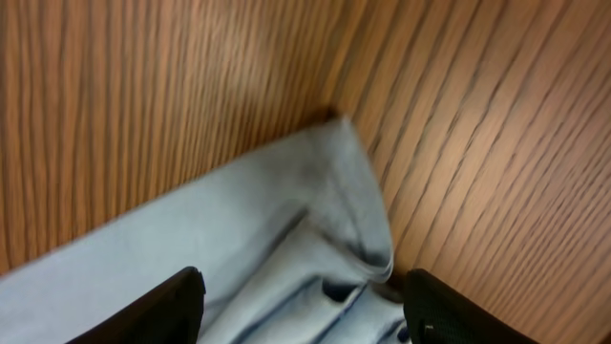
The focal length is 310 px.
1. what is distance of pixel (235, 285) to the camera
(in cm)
The camera is 16.5 cm from pixel (235, 285).
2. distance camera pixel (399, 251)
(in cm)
Close to 15.3 cm.
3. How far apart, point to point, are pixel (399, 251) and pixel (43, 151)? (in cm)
Just about 17.2 cm.
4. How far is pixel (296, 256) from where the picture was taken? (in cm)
Pixel (296, 256) sits about 15.5 cm away.
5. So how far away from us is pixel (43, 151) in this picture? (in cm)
It's 13.7 cm away.
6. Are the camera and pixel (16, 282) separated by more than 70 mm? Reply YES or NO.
YES
